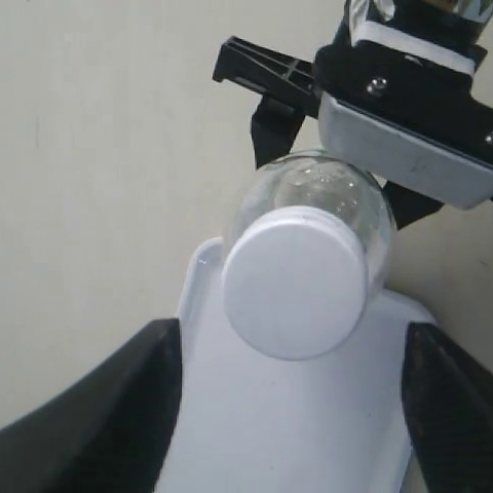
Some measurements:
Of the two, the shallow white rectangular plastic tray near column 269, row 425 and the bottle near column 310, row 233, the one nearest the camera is the bottle.
